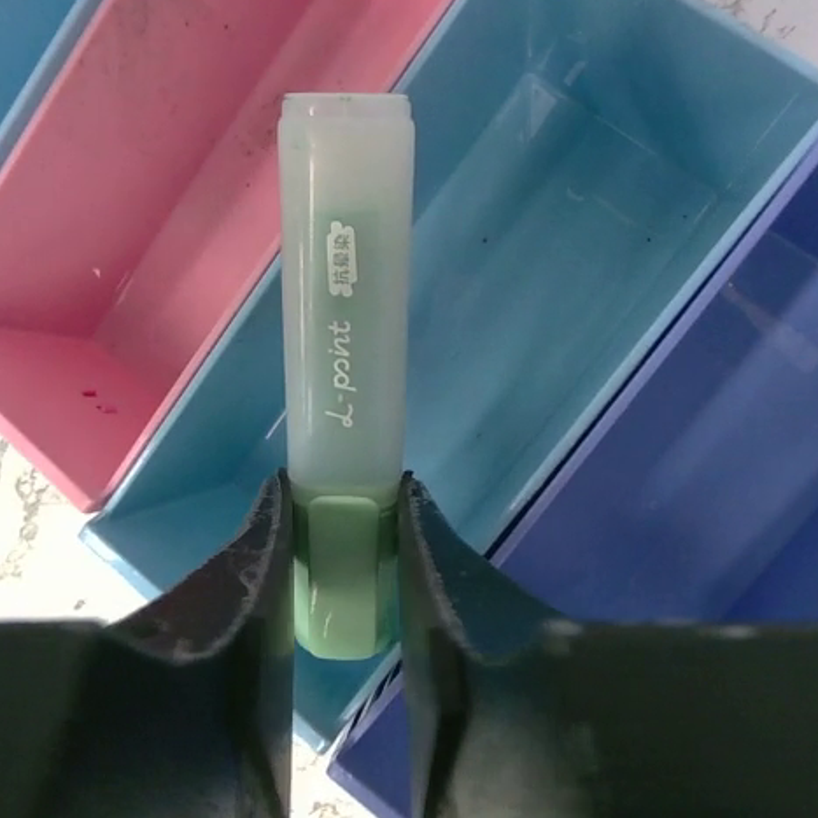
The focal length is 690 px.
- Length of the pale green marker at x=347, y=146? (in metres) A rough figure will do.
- around 0.11 m
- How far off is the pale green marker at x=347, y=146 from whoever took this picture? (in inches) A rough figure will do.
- around 4 in
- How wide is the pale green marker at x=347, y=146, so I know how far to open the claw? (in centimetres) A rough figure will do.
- around 2 cm
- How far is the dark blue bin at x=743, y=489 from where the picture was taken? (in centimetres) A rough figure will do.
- around 19 cm
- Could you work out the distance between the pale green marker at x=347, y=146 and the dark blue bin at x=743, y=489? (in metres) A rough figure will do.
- around 0.15 m
